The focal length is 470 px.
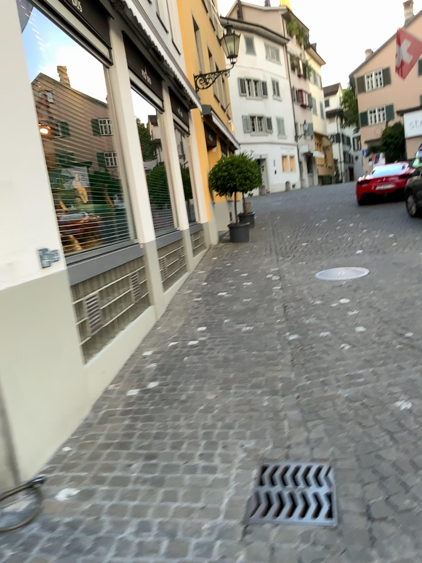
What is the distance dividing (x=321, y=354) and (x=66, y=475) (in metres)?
2.22

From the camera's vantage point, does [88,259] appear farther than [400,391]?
Yes

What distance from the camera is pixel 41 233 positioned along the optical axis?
293cm

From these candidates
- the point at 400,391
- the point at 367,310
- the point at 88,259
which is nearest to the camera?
the point at 400,391

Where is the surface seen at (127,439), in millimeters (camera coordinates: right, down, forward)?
(-494, 983, 2791)

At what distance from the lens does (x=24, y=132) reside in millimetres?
2754

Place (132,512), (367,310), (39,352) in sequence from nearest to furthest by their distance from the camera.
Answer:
(132,512), (39,352), (367,310)

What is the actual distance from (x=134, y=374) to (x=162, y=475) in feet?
5.09

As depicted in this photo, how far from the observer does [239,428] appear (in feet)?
9.30

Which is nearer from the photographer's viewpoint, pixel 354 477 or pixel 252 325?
pixel 354 477

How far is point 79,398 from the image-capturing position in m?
3.16

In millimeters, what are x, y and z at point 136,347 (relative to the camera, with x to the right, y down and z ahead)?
(-719, 703, 4551)

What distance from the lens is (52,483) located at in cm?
239

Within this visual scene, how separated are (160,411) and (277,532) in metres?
1.36

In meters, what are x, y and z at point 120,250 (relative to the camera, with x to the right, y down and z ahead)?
(-0.87, -0.24, 4.53)

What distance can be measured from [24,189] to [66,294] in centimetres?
74

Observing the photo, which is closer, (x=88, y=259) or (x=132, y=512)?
(x=132, y=512)

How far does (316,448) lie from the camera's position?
2.54 m

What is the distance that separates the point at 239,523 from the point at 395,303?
342 cm

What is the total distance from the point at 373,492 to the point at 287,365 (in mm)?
1652

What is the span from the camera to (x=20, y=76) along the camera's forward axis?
2799 millimetres

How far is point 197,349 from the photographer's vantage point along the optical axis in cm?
430

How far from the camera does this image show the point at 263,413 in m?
3.01
